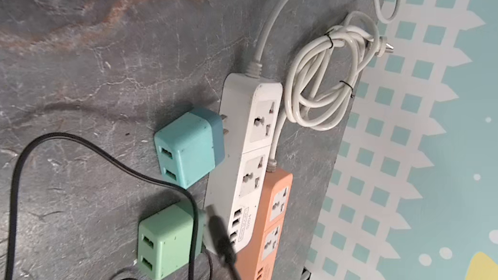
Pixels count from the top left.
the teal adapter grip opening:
0.05 metres
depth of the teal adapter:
0.21 metres
